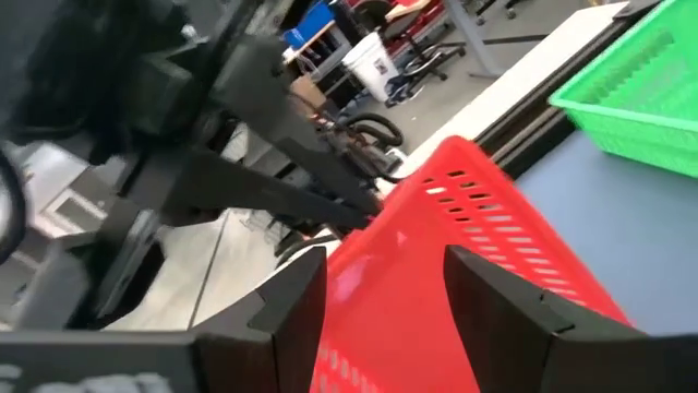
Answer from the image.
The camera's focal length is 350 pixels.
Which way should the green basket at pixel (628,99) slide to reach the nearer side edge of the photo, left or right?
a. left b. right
b
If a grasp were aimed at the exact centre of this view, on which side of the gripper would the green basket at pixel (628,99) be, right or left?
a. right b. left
a
